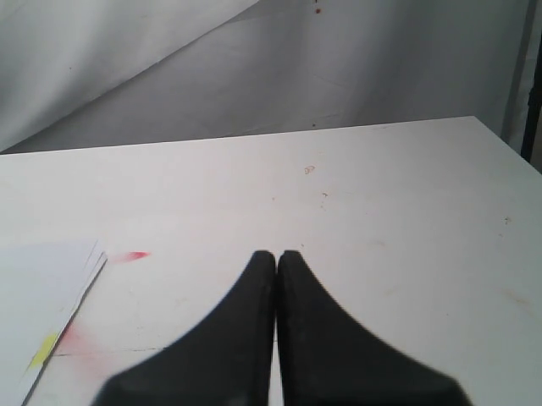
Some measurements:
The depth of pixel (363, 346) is 6.8 centimetres.
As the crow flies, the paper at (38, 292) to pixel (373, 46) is 76.7 centimetres.
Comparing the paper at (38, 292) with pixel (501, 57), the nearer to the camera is the paper at (38, 292).
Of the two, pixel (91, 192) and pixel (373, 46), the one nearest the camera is pixel (91, 192).
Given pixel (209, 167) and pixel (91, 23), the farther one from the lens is pixel (91, 23).
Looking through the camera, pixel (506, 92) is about 94.5 centimetres away.
